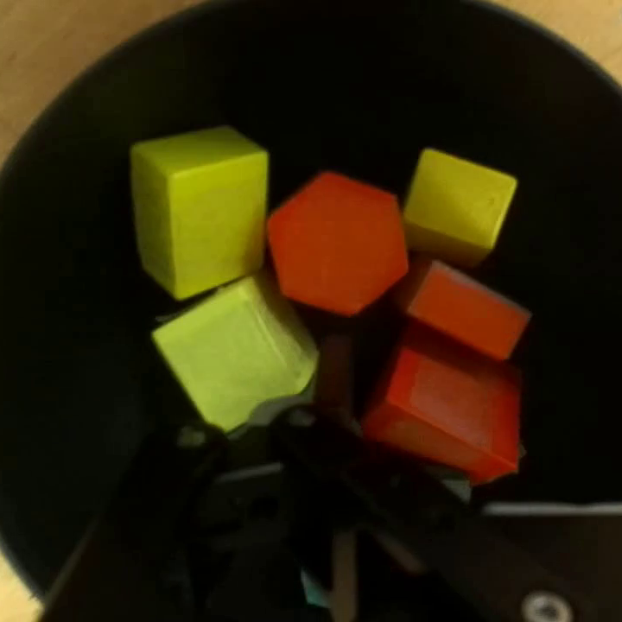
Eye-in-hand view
the tilted red block at <452, 409> distance to camera (metres): 0.168
estimated width of the yellow block at <200, 217> (metres): 0.033
the yellow block at <200, 217> z-depth (metres): 0.152
the tilted red block at <452, 409> / the yellow block at <200, 217> distance (metres): 0.080
